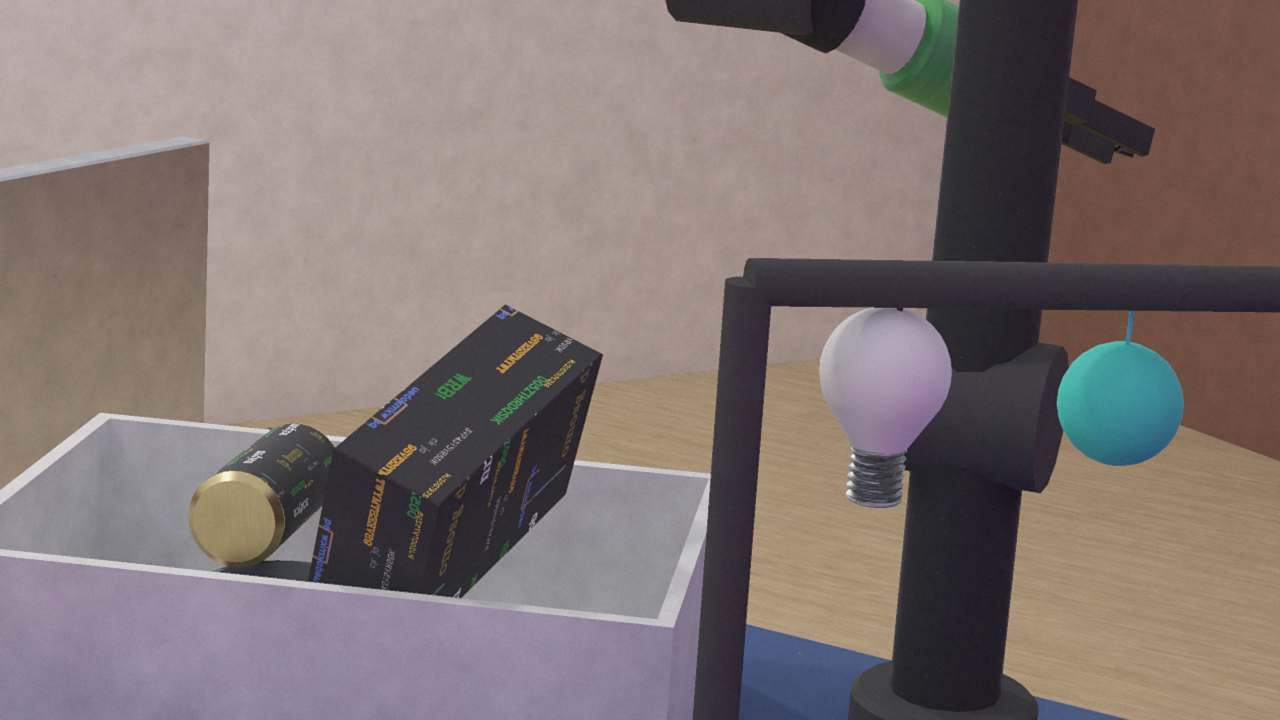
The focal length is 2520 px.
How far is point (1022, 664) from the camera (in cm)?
395.2
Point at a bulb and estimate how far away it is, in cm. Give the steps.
Pixel: (883, 394)
Edge pixels: (820, 380), (925, 425)
Span in pixels = √((925 - 820)² + (425 - 380)²) = 114 px
Physical span ≈ 5.0 cm
Distance from the camera = focal length · physical span / span in pixels = 2520 · 5.0 / 114 = 110.5 cm
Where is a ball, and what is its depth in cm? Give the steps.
Pixel: (1120, 403)
Edge pixels: (1057, 404), (1183, 404)
Span in pixels = 1183 - 1057 = 126 px
Physical span ≈ 5.6 cm
Distance from the camera = focal length · physical span / span in pixels = 2520 · 5.6 / 126 = 112.0 cm
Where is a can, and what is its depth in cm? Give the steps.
Pixel: (261, 496)
Edge pixels: (235, 457), (294, 531)
Span in pixels = √((294 - 235)² + (531 - 457)²) = 95 px
Physical span ≈ 5.2 cm
Distance from the camera = focal length · physical span / span in pixels = 2520 · 5.2 / 95 = 137.9 cm
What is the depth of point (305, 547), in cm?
151.2
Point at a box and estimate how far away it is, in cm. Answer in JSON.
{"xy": [457, 462], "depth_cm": 125.5}
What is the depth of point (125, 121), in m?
4.678
